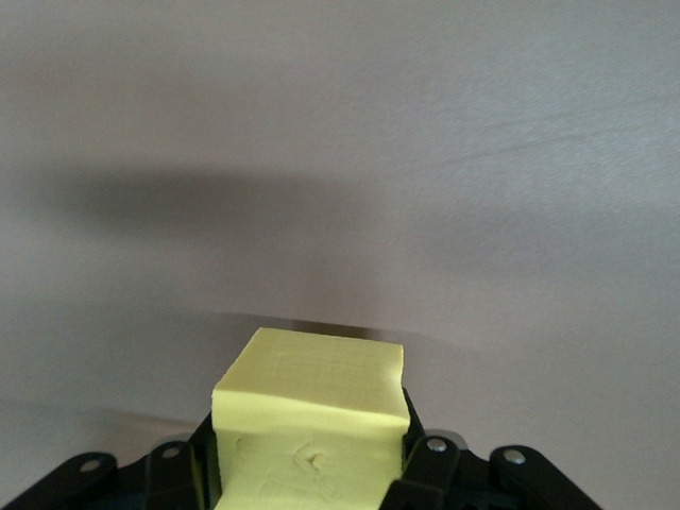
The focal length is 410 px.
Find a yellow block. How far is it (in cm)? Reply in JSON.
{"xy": [310, 411], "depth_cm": 12.1}
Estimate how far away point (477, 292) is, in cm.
19.3
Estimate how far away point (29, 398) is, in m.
0.221
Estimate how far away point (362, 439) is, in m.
0.121
